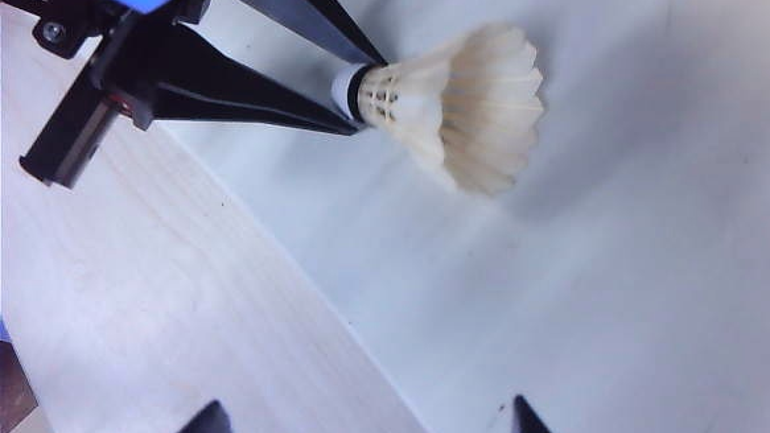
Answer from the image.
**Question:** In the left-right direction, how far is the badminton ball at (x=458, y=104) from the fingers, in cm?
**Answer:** 1.7 cm to the right

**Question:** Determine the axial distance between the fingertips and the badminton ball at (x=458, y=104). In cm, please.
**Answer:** roughly 14.6 cm

